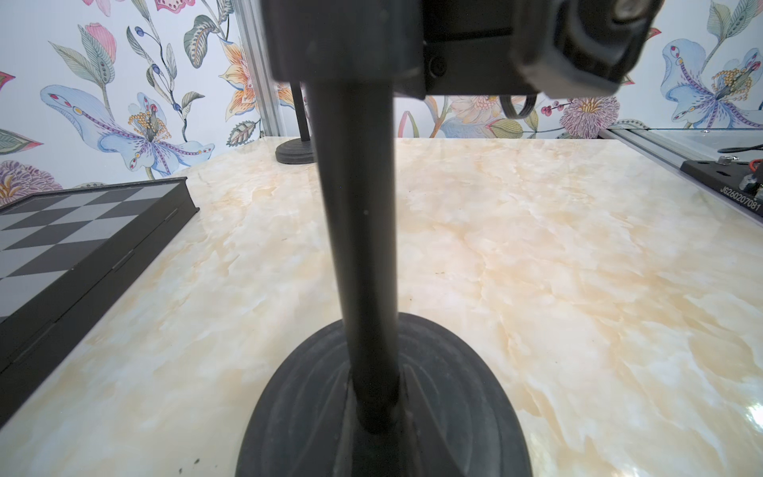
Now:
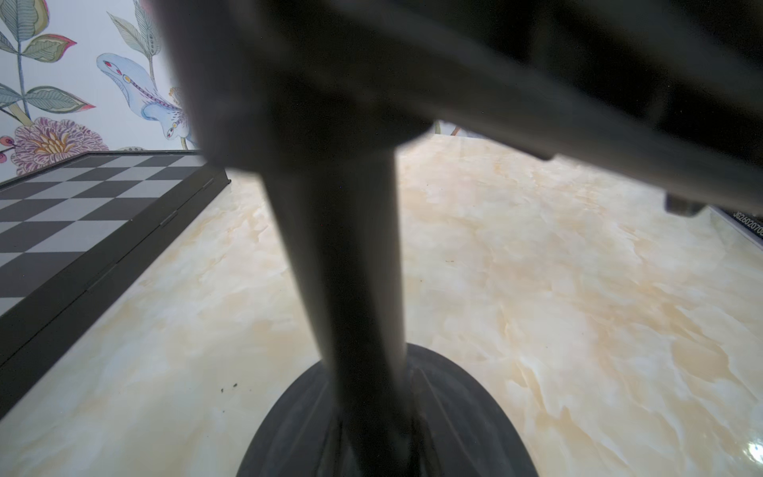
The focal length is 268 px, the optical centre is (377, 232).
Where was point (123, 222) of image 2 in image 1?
[62, 272]
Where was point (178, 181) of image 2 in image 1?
[133, 217]
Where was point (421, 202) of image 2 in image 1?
[405, 210]
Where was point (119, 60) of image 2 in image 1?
[67, 91]
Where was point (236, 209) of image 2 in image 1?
[204, 240]
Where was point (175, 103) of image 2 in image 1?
[136, 131]
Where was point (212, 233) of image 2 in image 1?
[177, 270]
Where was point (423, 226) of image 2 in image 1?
[408, 237]
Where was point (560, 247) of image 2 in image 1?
[555, 244]
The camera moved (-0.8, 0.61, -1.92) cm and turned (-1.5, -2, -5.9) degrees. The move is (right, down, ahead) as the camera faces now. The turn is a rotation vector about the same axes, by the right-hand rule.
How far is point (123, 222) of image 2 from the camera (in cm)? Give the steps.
Match in image 1: (62, 272)
Lens distortion: small
Corrected for the turn = (62, 272) rotated by (1.5, 2, 5.9) degrees = (82, 233)
Parallax in x = 82 − 123 = -41 px
Pixels from centre = 82 − 377 = -295 px
Depth = (focal length × move right − pixels from centre × move ahead) ÷ parallax = (268 × (-0.8) − (-295) × (-1.92)) ÷ (-41) = (-214.4 − 566.4) ÷ (-41) = -780.8 ÷ (-41) = 19.0 cm
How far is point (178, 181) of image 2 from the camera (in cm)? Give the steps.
Match in image 1: (133, 217)
Lens distortion: small
Corrected for the turn = (133, 217) rotated by (1.5, 2, 5.9) degrees = (152, 187)
Parallax in x = 152 − 178 = -26 px
Pixels from centre = 152 − 377 = -225 px
Depth = (focal length × move right − pixels from centre × move ahead) ÷ parallax = (268 × (-0.8) − (-225) × (-1.92)) ÷ (-26) = (-214.4 − 432) ÷ (-26) = -646.4 ÷ (-26) = 24.9 cm
